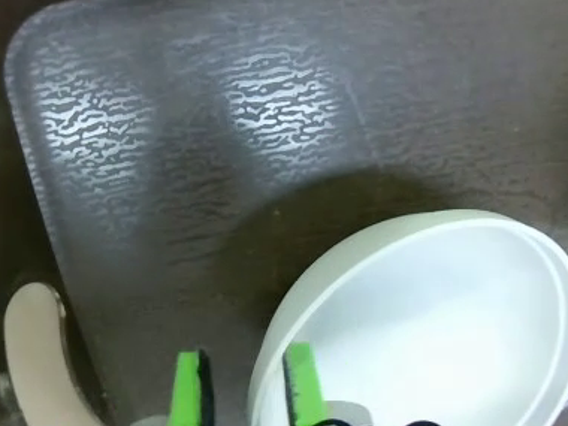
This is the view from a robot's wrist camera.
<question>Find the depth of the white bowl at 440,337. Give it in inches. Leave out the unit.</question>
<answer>7.1</answer>
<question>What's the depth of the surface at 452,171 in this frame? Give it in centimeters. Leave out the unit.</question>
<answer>18.9</answer>
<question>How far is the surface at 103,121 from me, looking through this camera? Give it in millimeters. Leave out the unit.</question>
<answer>152</answer>
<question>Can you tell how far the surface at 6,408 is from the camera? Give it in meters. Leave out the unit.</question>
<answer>0.168</answer>
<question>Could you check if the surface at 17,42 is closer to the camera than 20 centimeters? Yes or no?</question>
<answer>Yes.</answer>
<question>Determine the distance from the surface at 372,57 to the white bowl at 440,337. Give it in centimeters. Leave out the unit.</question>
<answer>9.7</answer>
